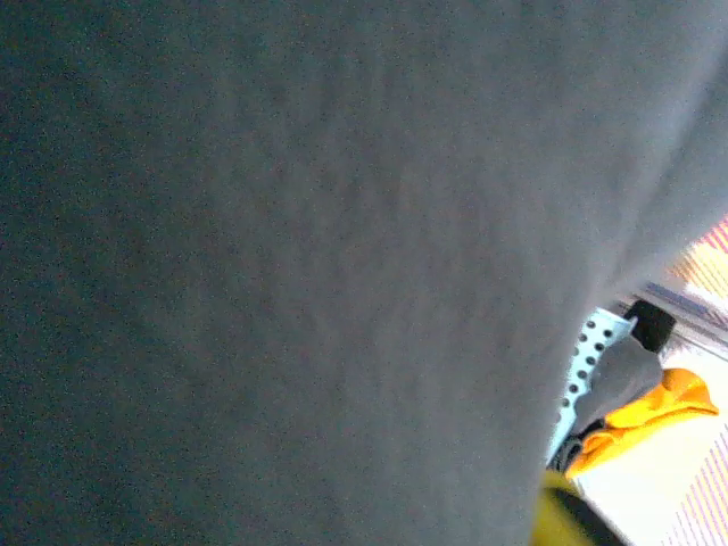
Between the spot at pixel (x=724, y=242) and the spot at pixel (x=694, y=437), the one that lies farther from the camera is the spot at pixel (x=694, y=437).
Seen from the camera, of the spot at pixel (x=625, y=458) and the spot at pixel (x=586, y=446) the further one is the spot at pixel (x=625, y=458).
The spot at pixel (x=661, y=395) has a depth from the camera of 16.1 inches.
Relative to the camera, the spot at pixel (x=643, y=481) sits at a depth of 21.8 inches.
